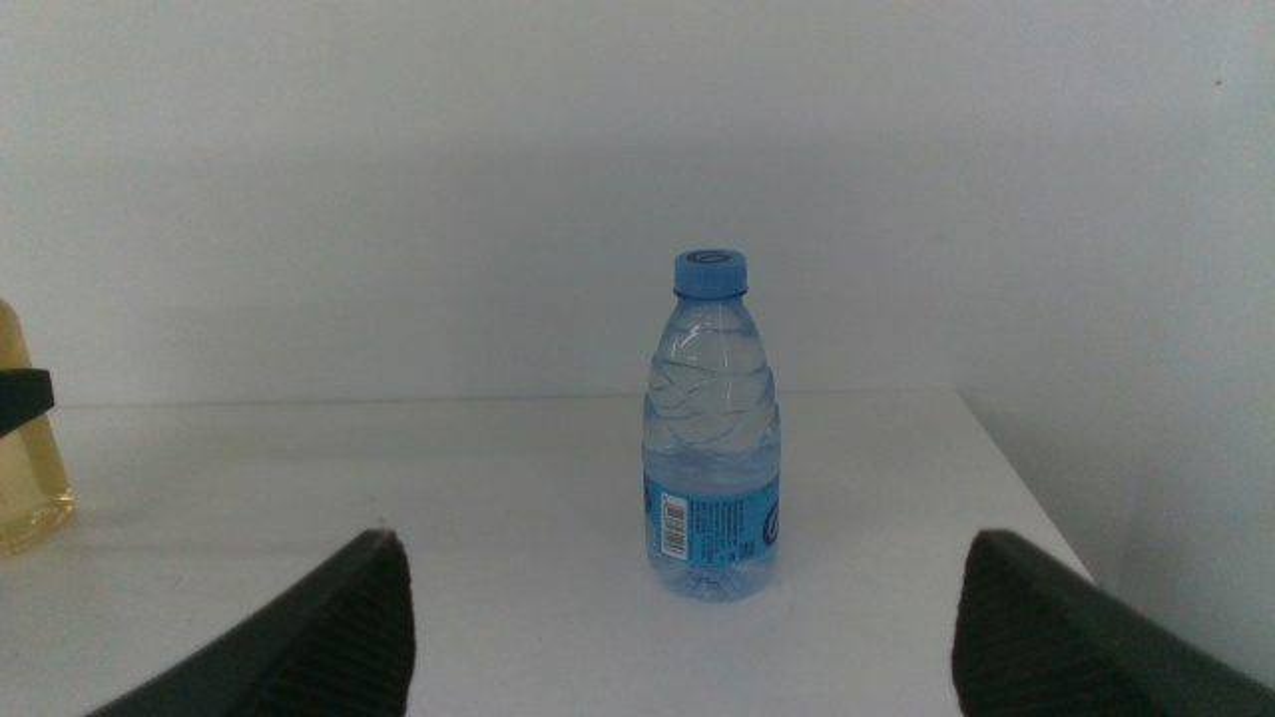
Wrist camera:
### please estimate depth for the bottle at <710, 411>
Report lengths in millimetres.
~393 millimetres.

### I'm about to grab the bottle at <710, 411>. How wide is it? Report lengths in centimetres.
~6 centimetres.

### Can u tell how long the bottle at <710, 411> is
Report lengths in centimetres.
~16 centimetres.

